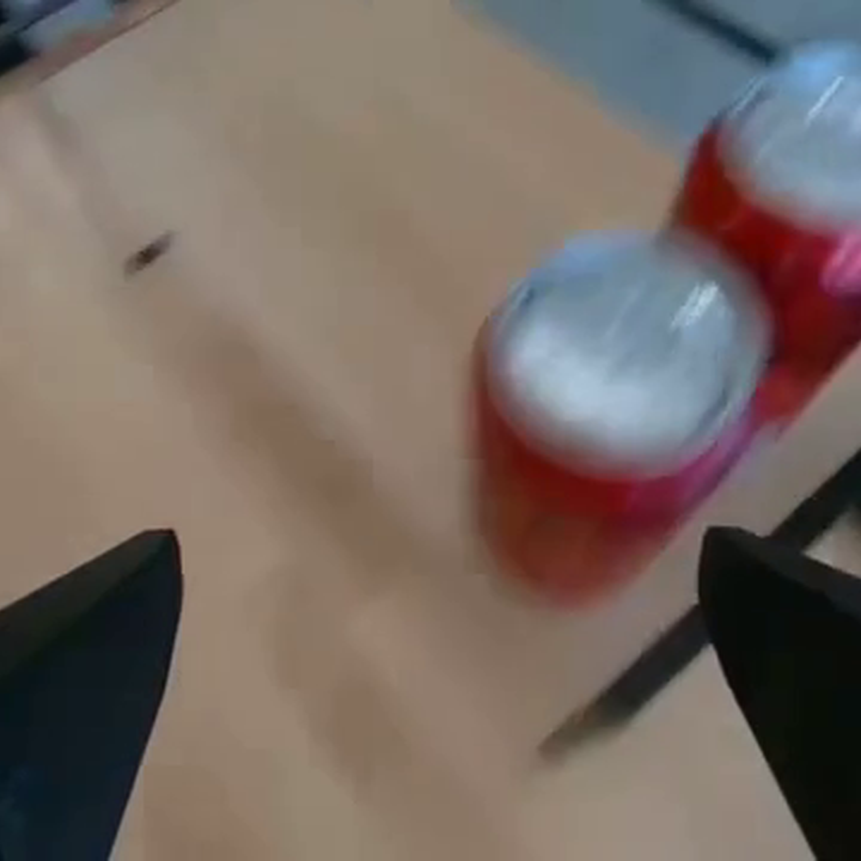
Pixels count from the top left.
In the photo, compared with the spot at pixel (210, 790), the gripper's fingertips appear higher.
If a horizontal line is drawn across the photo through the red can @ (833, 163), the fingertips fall below it.
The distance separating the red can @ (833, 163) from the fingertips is 142 millimetres.
